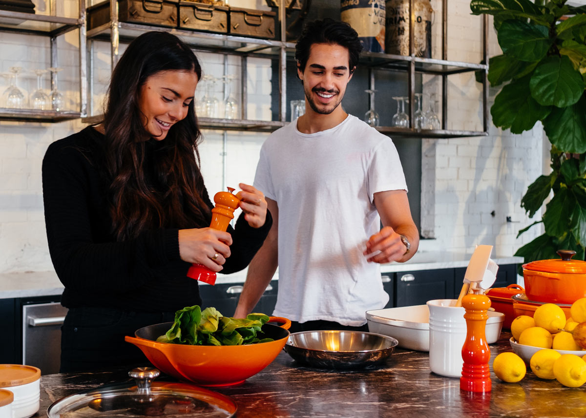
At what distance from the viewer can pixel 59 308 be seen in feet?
10.3

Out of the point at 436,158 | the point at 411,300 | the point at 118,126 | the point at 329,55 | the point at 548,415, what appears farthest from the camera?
the point at 436,158

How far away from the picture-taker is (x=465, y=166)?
5270 mm

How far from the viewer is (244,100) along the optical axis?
169 inches

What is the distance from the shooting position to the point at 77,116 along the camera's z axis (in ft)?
11.4

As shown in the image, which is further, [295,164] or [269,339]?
[295,164]

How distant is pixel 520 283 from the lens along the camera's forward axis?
17.3 ft

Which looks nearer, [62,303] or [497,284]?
[62,303]

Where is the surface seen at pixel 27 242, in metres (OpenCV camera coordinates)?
(-1.49, 0.19, 3.71)

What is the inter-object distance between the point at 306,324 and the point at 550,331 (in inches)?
36.1

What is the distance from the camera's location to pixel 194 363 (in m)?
1.37

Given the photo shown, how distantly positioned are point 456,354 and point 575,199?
2.99m

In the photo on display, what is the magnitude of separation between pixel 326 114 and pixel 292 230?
0.45 m

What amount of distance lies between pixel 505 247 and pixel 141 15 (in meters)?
3.45

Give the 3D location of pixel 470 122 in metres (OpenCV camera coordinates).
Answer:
(1.42, -0.69, 5.28)

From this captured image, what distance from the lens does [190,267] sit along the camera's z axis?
1.74 metres

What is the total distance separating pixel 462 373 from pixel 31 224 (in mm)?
2938

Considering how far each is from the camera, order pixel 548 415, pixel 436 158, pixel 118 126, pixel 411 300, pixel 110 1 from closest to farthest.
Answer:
pixel 548 415 < pixel 118 126 < pixel 110 1 < pixel 411 300 < pixel 436 158

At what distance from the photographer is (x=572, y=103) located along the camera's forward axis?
3.81 m

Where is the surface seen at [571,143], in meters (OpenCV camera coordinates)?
(1.68, -0.39, 3.99)

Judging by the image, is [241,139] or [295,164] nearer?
[295,164]

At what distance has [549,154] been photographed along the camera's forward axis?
222 inches

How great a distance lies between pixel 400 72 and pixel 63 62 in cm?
244
